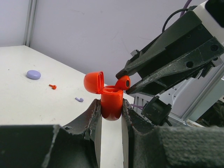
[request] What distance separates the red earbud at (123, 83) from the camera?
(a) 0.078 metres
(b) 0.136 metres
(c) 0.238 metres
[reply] b
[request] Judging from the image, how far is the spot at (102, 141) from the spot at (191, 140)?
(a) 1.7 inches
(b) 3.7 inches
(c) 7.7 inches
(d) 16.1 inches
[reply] d
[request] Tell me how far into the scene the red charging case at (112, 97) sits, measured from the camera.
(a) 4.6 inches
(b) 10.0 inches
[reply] a
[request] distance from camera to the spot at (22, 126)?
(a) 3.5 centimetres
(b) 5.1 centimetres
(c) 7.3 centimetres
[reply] a
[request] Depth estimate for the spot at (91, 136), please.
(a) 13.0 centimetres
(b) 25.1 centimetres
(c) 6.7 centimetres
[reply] c
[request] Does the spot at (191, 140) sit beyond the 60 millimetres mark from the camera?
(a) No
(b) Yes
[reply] a
